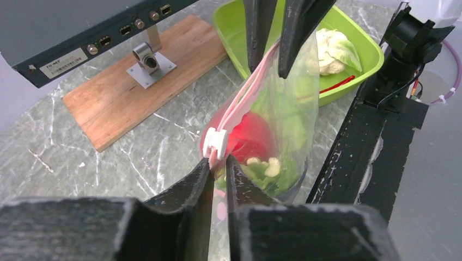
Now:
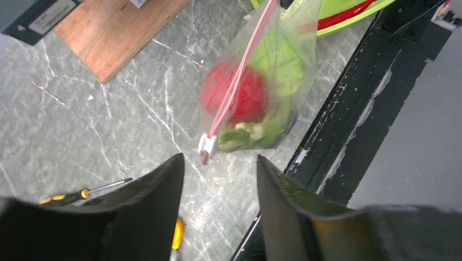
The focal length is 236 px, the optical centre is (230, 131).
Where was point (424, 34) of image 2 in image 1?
[403, 107]
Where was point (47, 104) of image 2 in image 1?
[35, 171]
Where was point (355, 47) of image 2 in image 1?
[343, 118]
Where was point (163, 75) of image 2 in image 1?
[158, 144]
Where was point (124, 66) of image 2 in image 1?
[122, 136]
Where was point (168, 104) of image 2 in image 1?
[159, 172]
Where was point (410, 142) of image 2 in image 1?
[424, 210]
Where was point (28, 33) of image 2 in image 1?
[37, 74]
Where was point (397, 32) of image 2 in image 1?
[379, 105]
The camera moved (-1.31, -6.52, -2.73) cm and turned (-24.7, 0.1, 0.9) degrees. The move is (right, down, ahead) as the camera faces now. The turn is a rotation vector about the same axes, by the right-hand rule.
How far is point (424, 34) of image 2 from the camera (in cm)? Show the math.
Same point in image 1: (403, 107)
Lens distortion: small
Corrected for the turn = (403, 107) rotated by (24.7, -0.1, -0.9) degrees = (428, -11)
Shift in y = -11 - 34 = -45 px
Pixels from centre = -11 - 131 = -142 px
Depth = (focal length * move down - pixels from centre * move ahead) / shift = (236 * (-6.52) - (-142) * (-2.73)) / (-45) = (-1538.72 - 387.66) / (-45) = -1926.38 / (-45) = 42.8 cm
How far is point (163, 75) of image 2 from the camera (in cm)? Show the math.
Same point in image 1: (158, 144)
Lens distortion: small
Corrected for the turn = (158, 144) rotated by (24.7, -0.1, -0.9) degrees = (152, 39)
Shift in y = 39 - 75 = -36 px
Pixels from centre = 39 - 131 = -92 px
Depth = (focal length * move down - pixels from centre * move ahead) / shift = (236 * (-6.52) - (-92) * (-2.73)) / (-36) = (-1538.72 - 251.16) / (-36) = -1789.88 / (-36) = 49.7 cm
